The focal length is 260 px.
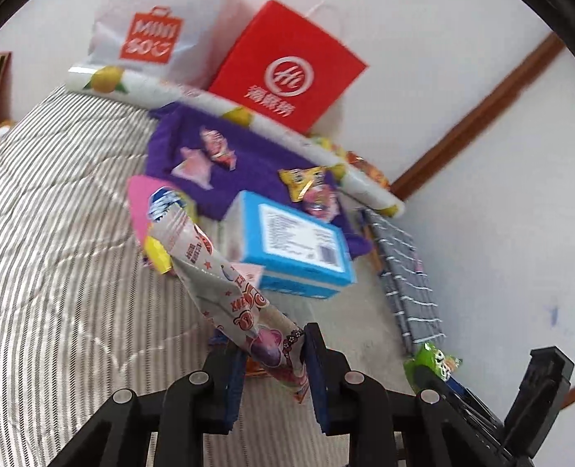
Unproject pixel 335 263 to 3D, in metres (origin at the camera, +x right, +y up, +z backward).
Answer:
(0.058, -0.035, -0.300)

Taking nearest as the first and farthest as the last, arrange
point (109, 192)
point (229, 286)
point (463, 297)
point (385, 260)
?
point (229, 286), point (109, 192), point (385, 260), point (463, 297)

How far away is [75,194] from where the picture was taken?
0.200 metres

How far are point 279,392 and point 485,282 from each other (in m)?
0.669

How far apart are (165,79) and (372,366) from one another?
56.1 centimetres

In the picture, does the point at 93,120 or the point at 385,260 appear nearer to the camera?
the point at 93,120

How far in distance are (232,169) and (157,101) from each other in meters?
0.181

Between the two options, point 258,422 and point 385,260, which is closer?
point 258,422

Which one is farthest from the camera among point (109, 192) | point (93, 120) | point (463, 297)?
point (463, 297)

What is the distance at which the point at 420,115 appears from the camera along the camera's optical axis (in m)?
0.645

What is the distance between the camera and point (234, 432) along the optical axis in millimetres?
165

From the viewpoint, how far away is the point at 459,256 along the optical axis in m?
0.644

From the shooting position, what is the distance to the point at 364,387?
0.215 ft

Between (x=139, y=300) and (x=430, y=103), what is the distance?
84.1cm

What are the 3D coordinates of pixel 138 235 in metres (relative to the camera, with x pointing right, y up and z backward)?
(-0.126, 0.002, -0.190)

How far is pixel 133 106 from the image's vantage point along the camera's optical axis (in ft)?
1.122

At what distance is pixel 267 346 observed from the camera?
9.3 cm

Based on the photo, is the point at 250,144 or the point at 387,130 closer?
the point at 250,144

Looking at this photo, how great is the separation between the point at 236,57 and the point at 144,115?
18.6 cm

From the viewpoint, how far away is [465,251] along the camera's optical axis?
631mm

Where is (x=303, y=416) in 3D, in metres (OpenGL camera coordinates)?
(0.019, -0.187, -0.213)

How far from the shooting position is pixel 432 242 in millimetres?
732

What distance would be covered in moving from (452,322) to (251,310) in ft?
2.468
